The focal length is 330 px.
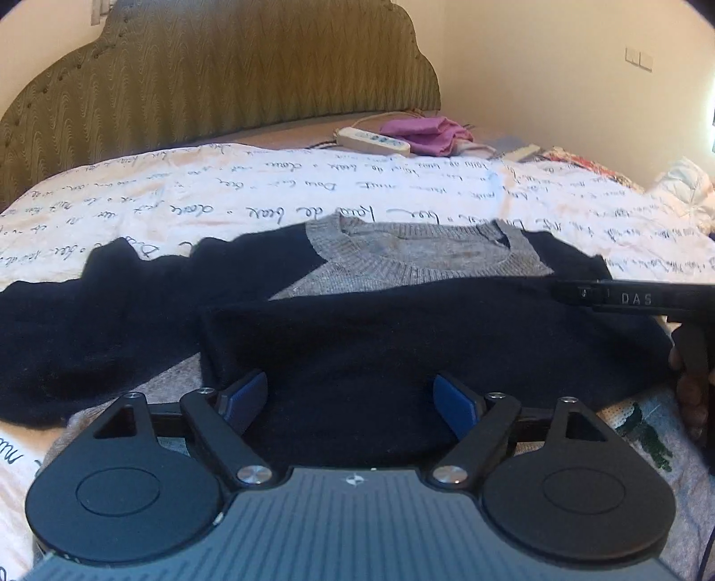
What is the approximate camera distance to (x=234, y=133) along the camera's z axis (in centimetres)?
81.5

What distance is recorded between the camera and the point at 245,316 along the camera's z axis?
0.519 feet

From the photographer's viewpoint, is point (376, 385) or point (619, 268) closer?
point (376, 385)

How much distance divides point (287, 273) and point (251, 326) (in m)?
0.06

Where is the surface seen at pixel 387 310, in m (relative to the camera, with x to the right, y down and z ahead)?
(0.018, 0.004, 0.175)

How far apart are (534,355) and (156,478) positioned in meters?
0.18

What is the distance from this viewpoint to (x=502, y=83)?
1.43 metres

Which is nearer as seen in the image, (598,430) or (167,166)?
(598,430)

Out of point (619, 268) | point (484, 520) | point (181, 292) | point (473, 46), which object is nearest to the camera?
point (484, 520)

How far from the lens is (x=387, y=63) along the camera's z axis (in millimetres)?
1168

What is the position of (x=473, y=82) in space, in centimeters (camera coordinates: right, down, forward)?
(70.0, -126.5, 153.2)

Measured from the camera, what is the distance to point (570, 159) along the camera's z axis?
0.88 metres

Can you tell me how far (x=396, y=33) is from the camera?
111.7 cm

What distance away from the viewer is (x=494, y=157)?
67.8cm

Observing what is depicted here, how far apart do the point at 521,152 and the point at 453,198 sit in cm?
90.1

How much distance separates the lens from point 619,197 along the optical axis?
41.3 centimetres

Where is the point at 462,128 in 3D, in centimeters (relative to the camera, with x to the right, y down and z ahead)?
(27.9, -43.8, 73.2)

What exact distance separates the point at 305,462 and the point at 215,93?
0.91 meters

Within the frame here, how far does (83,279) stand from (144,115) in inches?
26.36

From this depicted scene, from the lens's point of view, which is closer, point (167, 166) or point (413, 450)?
point (413, 450)

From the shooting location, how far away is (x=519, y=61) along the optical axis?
1292mm

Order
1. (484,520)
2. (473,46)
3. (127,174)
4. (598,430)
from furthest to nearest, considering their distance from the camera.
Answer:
(473,46)
(127,174)
(598,430)
(484,520)

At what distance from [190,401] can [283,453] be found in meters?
0.04
